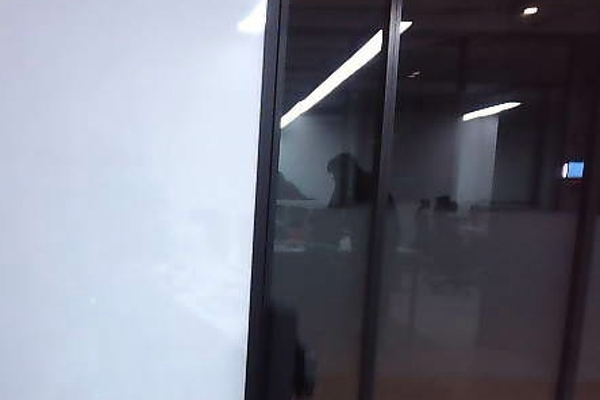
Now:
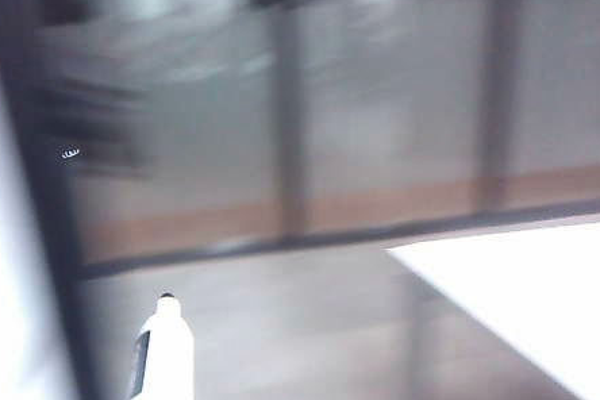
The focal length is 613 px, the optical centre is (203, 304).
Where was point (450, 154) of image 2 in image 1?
[526, 356]
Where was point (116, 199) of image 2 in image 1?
hidden
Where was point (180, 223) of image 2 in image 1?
hidden
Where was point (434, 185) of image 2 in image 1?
[509, 382]
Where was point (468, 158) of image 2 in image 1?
[544, 362]
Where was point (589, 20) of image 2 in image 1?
out of view
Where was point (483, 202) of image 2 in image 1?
out of view
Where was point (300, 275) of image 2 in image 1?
out of view
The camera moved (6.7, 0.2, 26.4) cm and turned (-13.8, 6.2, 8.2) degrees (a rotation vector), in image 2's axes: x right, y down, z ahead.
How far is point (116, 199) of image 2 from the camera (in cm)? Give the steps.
Same point in image 1: hidden, so can't triangulate
Depth: about 286.8 cm
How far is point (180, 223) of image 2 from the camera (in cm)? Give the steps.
Same point in image 1: hidden, so can't triangulate
Depth: about 296.2 cm
